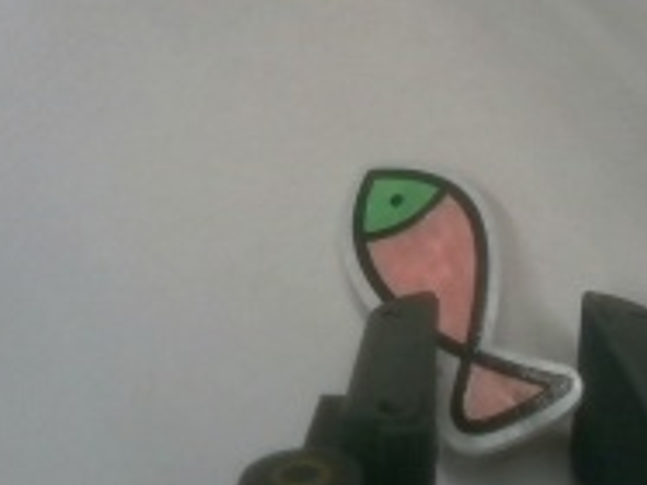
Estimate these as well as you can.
<question>Say which is more distant from the camera: the spot at pixel (562, 341) or the spot at pixel (140, 303).</question>
<answer>the spot at pixel (140, 303)</answer>
<question>What's the additional depth of the spot at pixel (468, 43) compared with the spot at pixel (403, 268)? Report lengths in centimetres.</question>
<answer>around 2.5 centimeters</answer>
<question>Which one is deeper in the image, the spot at pixel (416, 334) or the spot at pixel (157, 483)?</question>
<answer>the spot at pixel (157, 483)</answer>
<question>Depth of the spot at pixel (354, 237) from the viewer? Report lengths in centimetres.</question>
<answer>around 12.3 centimeters</answer>
